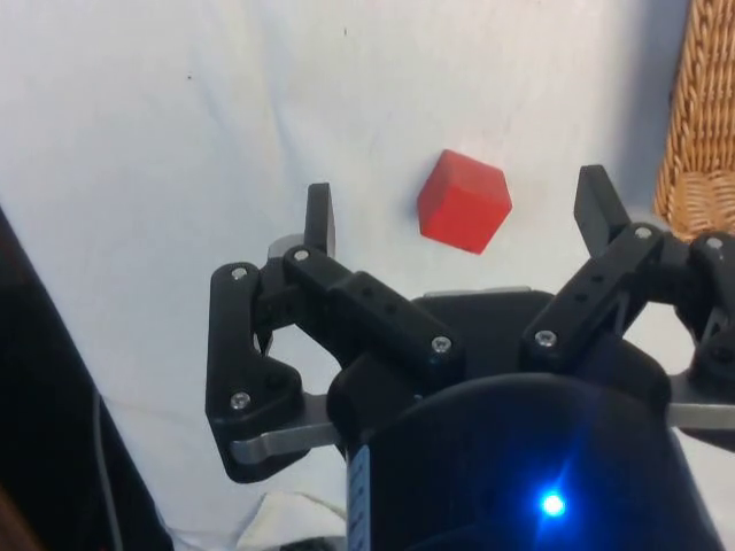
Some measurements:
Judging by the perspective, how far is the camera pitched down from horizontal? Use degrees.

51

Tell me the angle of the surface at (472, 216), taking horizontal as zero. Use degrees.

1

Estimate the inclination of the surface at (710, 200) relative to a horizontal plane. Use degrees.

72

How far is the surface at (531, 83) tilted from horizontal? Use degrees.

0

